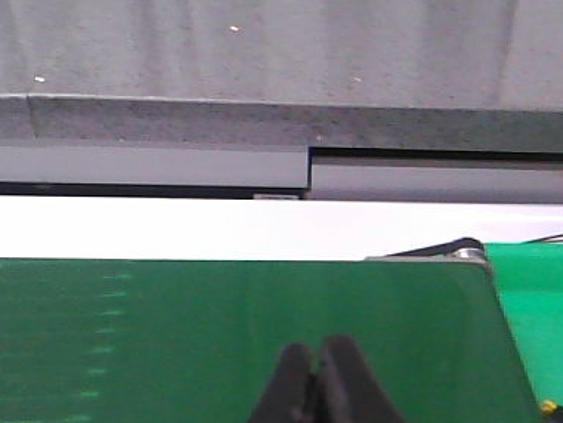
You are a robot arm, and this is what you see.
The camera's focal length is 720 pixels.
Less than 0.9 metres from the camera: is that where the spot at <265, 181> is? Yes or no?
Yes
Looking from the camera, how much further away is the spot at <207, 0> than the green conveyor belt at pixel <170, 355>? Roughly is fine.
The spot at <207, 0> is 0.42 metres farther back.
depth of the spot at <256, 210>
Roughly is fine.
Roughly 0.63 metres from the viewpoint.
is the camera less than 0.3 metres away from the spot at <118, 31>
Yes or no?
No
